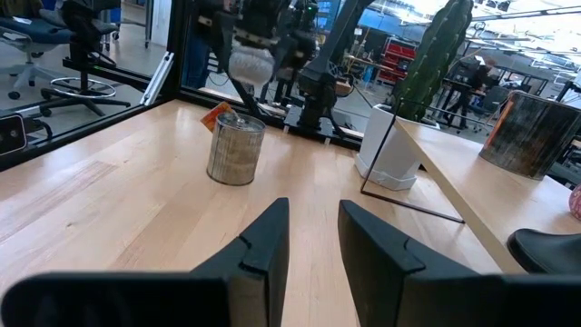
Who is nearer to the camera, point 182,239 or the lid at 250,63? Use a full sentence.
Looking at point 182,239 and the lid at 250,63, the camera sits closer to point 182,239.
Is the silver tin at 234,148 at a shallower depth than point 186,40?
yes
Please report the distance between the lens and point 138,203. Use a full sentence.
The camera is separated from point 138,203 by 34.8 cm.
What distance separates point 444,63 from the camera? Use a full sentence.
Measured from the camera, point 444,63 is 51.7 cm away.
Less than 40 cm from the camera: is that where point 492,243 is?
yes
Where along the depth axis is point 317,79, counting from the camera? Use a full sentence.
Relative to the camera, point 317,79 sits at a depth of 68.3 cm.
